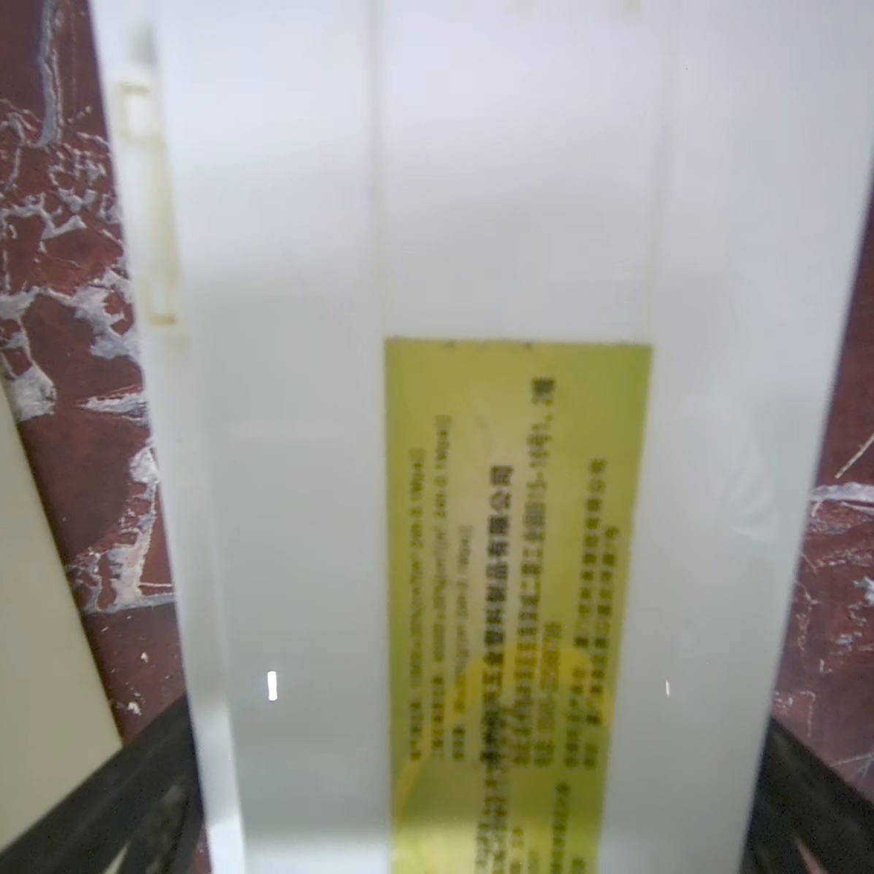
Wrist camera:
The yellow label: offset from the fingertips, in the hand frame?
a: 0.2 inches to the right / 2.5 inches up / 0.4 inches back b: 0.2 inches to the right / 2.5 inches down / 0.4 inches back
a
